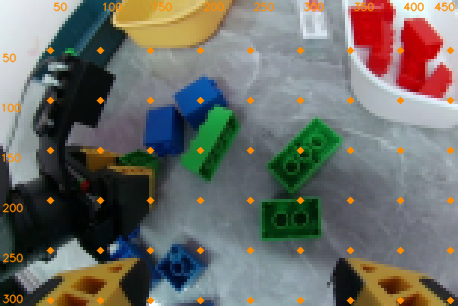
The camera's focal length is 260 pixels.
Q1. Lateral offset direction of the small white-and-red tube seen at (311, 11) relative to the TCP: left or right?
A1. I'm going with right.

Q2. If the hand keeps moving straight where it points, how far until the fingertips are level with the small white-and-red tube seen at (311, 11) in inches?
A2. 10.3 in in the pointing direction.

